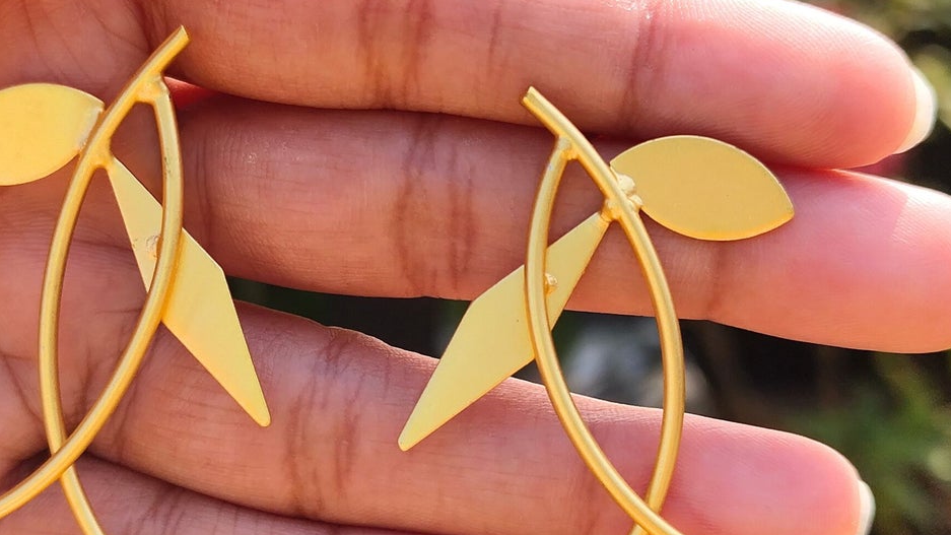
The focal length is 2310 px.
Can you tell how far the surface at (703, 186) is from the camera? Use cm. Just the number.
19.5
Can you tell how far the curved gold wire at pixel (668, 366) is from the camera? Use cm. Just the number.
19.6
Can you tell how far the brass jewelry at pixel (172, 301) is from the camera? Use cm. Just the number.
20.6
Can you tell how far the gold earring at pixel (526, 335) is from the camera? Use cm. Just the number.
20.3
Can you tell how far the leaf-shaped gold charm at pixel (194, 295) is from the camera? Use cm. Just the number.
20.5
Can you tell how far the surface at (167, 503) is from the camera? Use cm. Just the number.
21.8
